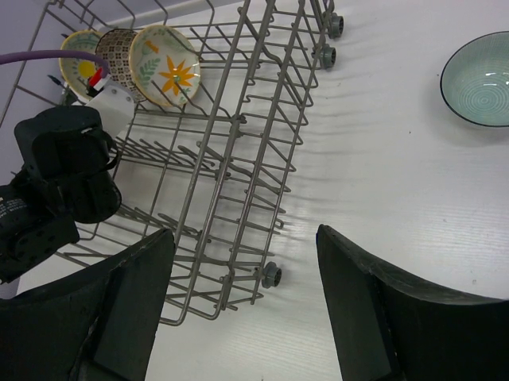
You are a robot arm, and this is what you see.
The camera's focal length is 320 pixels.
Would lifting the teal bowl near (474, 81) straight up in the picture leave it on the left side of the image? Answer: no
For the shortest reach from an image edge to the teal bowl near (474, 81), should the arm enter from the left or right edge? Answer: right
